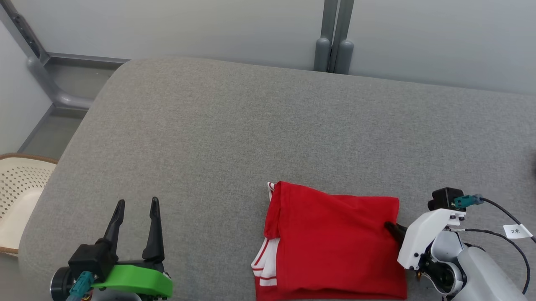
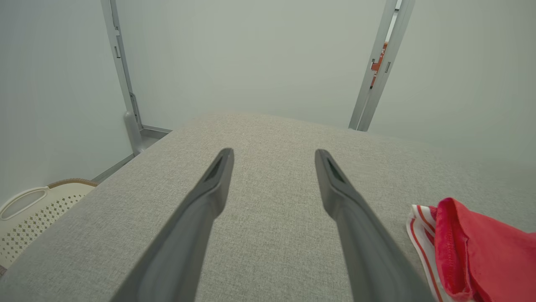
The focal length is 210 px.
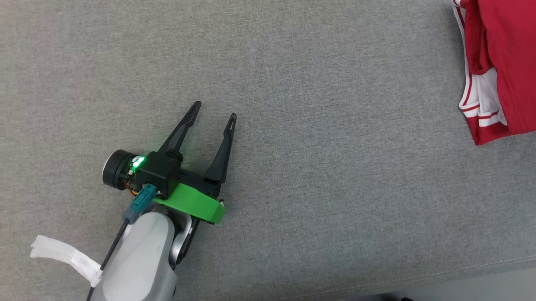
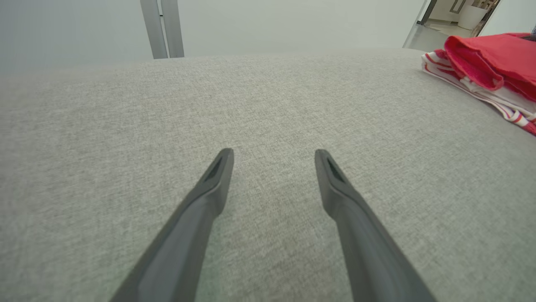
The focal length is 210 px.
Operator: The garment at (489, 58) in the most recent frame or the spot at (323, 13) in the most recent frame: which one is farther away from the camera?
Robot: The more distant is the spot at (323, 13) in the most recent frame.
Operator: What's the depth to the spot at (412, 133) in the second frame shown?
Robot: Maybe 771mm.
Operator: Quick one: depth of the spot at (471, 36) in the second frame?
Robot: I'd say 591mm.
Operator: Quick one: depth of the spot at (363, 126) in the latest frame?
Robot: Close to 169mm.
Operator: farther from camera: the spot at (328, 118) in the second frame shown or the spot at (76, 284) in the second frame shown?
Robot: The spot at (328, 118) in the second frame shown is the farther one.
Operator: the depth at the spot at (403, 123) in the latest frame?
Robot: It's about 180mm away.
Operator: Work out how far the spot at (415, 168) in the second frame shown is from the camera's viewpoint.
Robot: Depth: 355mm.
